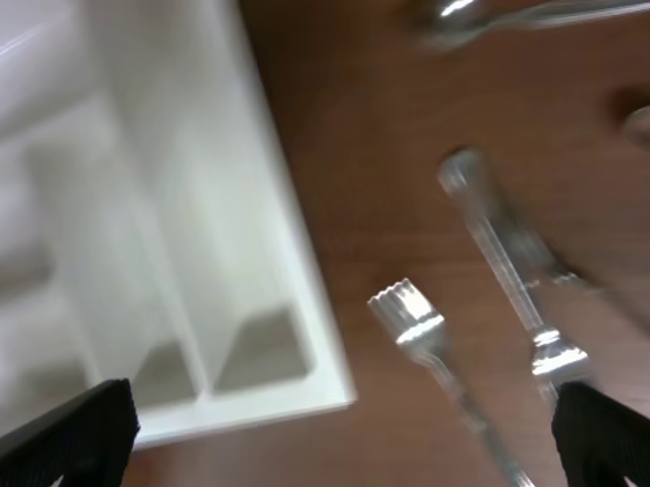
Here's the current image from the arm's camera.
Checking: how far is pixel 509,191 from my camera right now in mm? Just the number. 251
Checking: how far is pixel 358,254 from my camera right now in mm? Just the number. 284
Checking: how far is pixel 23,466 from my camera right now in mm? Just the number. 65
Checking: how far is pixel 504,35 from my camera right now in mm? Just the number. 244
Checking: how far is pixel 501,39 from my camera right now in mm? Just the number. 245
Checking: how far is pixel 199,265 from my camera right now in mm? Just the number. 296
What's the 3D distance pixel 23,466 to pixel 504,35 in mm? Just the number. 276
